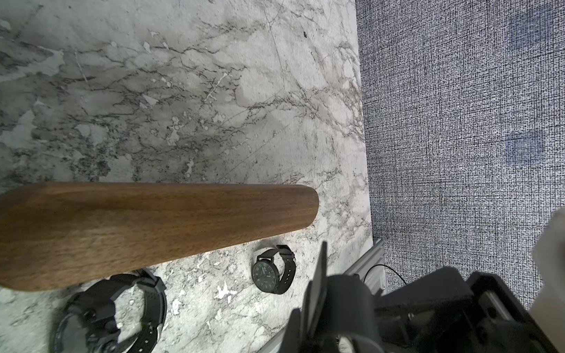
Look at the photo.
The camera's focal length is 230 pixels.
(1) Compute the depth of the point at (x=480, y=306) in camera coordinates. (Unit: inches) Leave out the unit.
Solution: 4.3
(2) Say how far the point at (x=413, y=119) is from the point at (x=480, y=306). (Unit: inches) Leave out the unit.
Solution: 23.4
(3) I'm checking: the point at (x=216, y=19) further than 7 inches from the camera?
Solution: yes
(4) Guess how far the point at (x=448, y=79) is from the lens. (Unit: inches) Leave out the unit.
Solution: 21.7
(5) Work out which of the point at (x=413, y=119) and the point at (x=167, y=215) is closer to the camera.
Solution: point at (x=167, y=215)
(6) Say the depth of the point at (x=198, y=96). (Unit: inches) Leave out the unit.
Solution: 10.5
